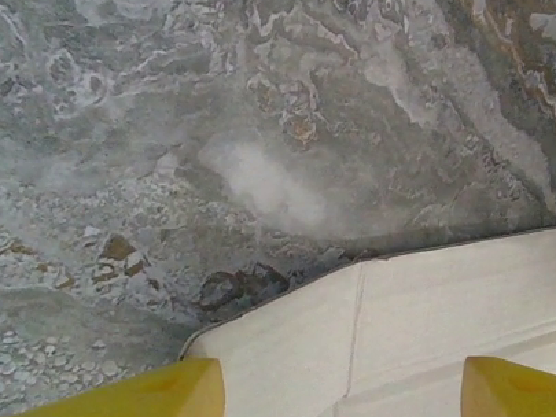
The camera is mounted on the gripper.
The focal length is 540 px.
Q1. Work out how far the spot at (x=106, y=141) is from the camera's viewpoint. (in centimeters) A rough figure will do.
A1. 10

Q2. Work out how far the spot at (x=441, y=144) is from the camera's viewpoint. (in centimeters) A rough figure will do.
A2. 14

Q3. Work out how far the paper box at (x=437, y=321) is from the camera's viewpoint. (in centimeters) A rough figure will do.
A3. 15

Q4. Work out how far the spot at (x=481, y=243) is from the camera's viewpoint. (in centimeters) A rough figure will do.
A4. 15

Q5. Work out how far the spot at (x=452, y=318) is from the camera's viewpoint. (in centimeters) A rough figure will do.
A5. 15

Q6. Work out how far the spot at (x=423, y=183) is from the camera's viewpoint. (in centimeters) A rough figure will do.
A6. 14

